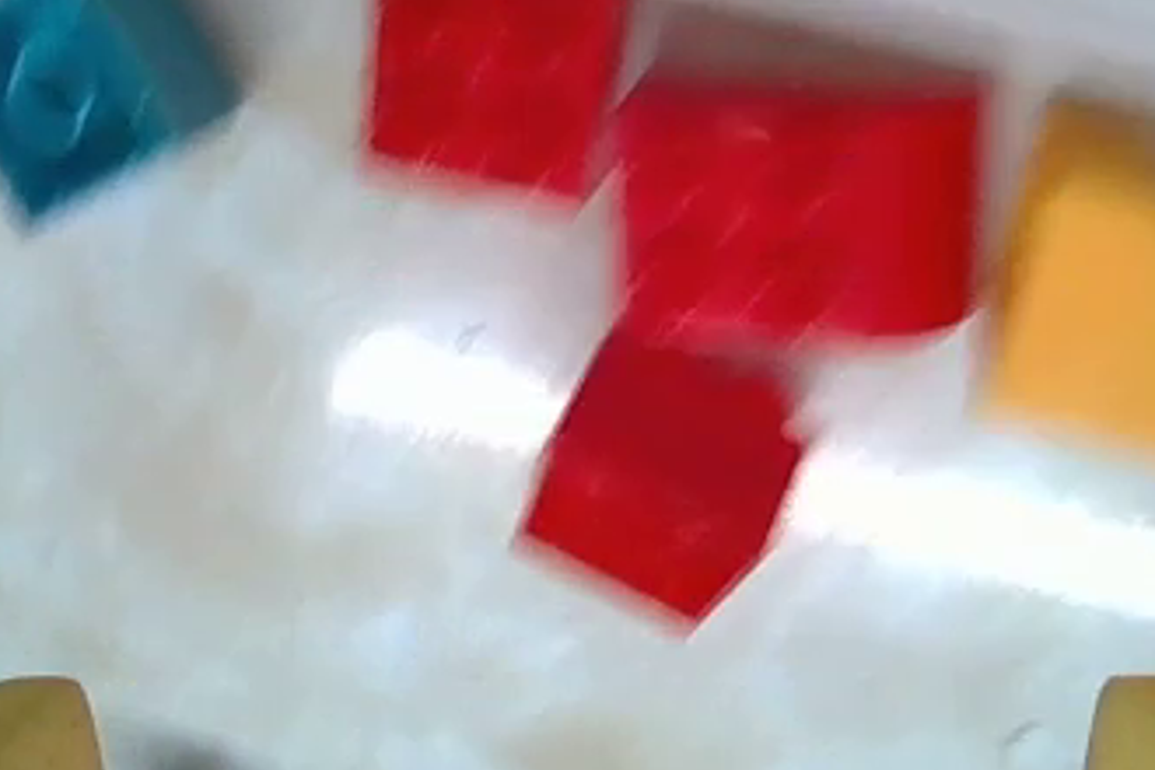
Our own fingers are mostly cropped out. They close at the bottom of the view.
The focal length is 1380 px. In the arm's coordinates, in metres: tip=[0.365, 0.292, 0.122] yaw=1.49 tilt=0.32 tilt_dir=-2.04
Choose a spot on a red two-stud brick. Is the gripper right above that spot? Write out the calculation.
Red two-stud brick: pixel (789, 218)
Where the gripper would land: (797, 273)
Offset right in the picture ≈ -0.002 m
Offset up in the picture ≈ 0.007 m
Picture right, in the arm's axes = (cos(yaw), sin(yaw)) = (cos(1.49), sin(1.49)) = (0.081, 0.997)
Picture up, in the arm's axes = (-sin(yaw), cos(yaw)) = (-0.997, 0.081)
Move = offset right × picture right + offset up × picture up = -0.002 × (0.081, 0.997) + 0.007 × (-0.997, 0.081) = (-0.007, -0.001) m
New position = tip + move = (0.365, 0.292) + (-0.007, -0.001) = (0.358, 0.291) m
Distance to move = √((-0.007)² + (-0.001)²) = 0.007 m
Lined up (within 0.02 m)? 0.007 < 0.02, so yes
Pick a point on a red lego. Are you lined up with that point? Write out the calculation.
Red lego: pixel (673, 453)
Where the gripper would land: (797, 273)
Offset right in the picture ≈ -0.014 m
Offset up in the picture ≈ -0.022 m
Picture right, in the arm's axes = (cos(yaw), sin(yaw)) = (cos(1.49), sin(1.49)) = (0.081, 0.997)
Picture up, in the arm's axes = (-sin(yaw), cos(yaw)) = (-0.997, 0.081)
Move = offset right × picture right + offset up × picture up = -0.014 × (0.081, 0.997) + (-0.022) × (-0.997, 0.081) = (0.021, -0.016) m
New position = tip + move = (0.365, 0.292) + (0.021, -0.016) = (0.386, 0.276) m
Distance to move = √(0.021² + (-0.016)²) = 0.026 m
Lined up (within 0.02 m)? 0.026 ≥ 0.02, so no
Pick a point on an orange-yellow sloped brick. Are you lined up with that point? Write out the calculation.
Orange-yellow sloped brick: pixel (1132, 341)
Where the gripper would land: (797, 273)
Offset right in the picture ≈ 0.039 m
Offset up in the picture ≈ 0.000 m
Picture right, in the arm's axes = (cos(yaw), sin(yaw)) = (cos(1.49), sin(1.49)) = (0.081, 0.997)
Picture up, in the arm's axes = (-sin(yaw), cos(yaw)) = (-0.997, 0.081)
Move = offset right × picture right + offset up × picture up = 0.039 × (0.081, 0.997) + 0.000 × (-0.997, 0.081) = (0.003, 0.039) m
New position = tip + move = (0.365, 0.292) + (0.003, 0.039) = (0.368, 0.331) m
Distance to move = √(0.003² + 0.039²) = 0.039 m
Lined up (within 0.02 m)? 0.039 ≥ 0.02, so no
